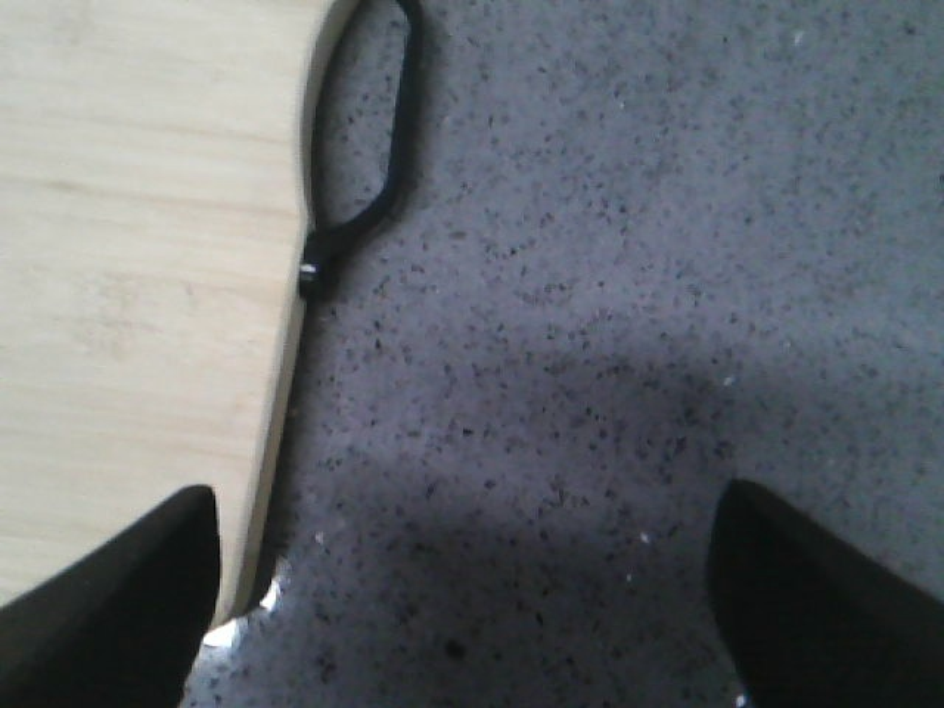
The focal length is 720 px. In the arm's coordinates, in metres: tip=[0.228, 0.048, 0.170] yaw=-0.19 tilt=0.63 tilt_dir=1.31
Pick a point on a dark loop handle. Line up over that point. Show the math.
Dark loop handle: pixel (326, 244)
Where the gripper would land: (470, 535)
Error right in the picture ≈ -0.033 m
Error up in the picture ≈ 0.070 m
Picture right, in the arm's axes = (cos(yaw), sin(yaw)) = (cos(-0.19), sin(-0.19)) = (0.982, -0.189)
Picture up, in the arm's axes = (-sin(yaw), cos(yaw)) = (0.189, 0.982)
Move = error right × picture right + error up × picture up = -0.033 × (0.982, -0.189) + 0.070 × (0.189, 0.982) = (-0.019, 0.075) m
Target = tip + move = (0.228, 0.048) + (-0.019, 0.075) = (0.209, 0.123) m
Length of the move = √((-0.019)² + 0.075²) = 0.077 m
Lined up before moving (within 0.02 m)? 0.077 ≥ 0.02, so no
